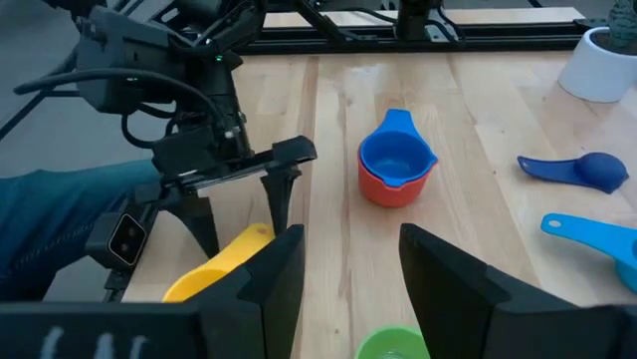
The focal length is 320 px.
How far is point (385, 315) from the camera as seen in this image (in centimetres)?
30.2

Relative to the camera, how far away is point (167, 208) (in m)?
0.312

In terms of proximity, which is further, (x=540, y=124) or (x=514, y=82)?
(x=514, y=82)

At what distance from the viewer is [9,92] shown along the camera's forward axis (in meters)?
2.032

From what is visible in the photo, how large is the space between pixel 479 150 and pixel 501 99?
0.423 feet

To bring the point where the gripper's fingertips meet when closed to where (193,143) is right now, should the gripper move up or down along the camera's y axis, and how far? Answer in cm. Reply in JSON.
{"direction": "up", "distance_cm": 5.0}

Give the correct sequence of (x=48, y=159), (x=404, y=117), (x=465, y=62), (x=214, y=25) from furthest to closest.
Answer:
(x=48, y=159) → (x=465, y=62) → (x=404, y=117) → (x=214, y=25)

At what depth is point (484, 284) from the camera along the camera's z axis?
6.4 centimetres

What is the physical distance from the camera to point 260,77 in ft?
1.872

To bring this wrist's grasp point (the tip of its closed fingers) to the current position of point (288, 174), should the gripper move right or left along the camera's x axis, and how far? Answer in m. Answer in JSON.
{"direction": "left", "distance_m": 0.039}

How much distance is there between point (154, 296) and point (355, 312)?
202 mm

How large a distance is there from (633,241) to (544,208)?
0.081 meters

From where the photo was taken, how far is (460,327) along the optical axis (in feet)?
0.223

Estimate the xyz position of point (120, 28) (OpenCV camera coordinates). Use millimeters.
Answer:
(-146, -112, 234)

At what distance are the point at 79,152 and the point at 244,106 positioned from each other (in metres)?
1.586

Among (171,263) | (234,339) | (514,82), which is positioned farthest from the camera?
(514,82)

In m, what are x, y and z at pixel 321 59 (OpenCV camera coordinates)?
(0.005, -0.228, 0.601)

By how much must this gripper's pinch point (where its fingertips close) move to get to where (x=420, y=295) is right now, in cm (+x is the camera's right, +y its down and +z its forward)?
(1.7, 1.3, -2.1)

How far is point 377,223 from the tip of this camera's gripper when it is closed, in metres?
0.265

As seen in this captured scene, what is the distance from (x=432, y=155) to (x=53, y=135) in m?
2.115

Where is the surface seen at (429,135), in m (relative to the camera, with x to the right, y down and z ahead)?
(0.157, -0.065, 0.458)

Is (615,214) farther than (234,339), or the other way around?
(615,214)

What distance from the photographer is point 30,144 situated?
1.699m

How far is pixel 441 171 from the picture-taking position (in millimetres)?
413

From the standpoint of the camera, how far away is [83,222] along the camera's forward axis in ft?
2.004

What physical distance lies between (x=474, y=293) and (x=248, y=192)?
14.23 inches

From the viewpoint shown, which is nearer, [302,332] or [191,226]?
[302,332]
